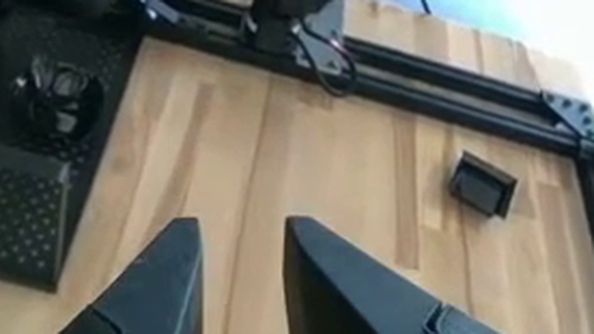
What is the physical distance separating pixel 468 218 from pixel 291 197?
0.591ft

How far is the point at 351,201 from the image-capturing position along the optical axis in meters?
0.689

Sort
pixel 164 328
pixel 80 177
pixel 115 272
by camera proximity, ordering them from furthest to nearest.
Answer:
pixel 80 177, pixel 115 272, pixel 164 328

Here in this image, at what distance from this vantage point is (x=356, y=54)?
2.635ft

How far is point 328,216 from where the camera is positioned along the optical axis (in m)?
0.668

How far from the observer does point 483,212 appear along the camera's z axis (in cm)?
73.2

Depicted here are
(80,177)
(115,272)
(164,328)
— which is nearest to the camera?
(164,328)

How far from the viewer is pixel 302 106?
749mm

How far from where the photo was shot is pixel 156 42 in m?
0.743

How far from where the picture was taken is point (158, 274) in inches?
3.32

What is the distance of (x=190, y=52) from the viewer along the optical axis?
29.41 inches

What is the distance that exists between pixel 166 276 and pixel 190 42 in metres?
0.685

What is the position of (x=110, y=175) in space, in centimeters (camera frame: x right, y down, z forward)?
(-16.9, 0.8, 61.9)

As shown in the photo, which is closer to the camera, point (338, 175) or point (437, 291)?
point (437, 291)

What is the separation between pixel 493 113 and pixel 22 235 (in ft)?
1.712

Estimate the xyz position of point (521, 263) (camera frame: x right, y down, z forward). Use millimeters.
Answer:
(209, 91, 707)

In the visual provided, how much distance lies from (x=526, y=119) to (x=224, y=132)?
0.350 metres

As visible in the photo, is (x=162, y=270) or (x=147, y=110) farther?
(x=147, y=110)

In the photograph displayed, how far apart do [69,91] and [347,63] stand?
0.303 m

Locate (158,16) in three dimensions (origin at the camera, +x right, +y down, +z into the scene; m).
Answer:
(-0.148, -0.160, 0.725)

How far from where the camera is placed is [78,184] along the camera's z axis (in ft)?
1.959

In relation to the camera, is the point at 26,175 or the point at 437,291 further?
the point at 437,291

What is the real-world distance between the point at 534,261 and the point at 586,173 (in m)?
0.148
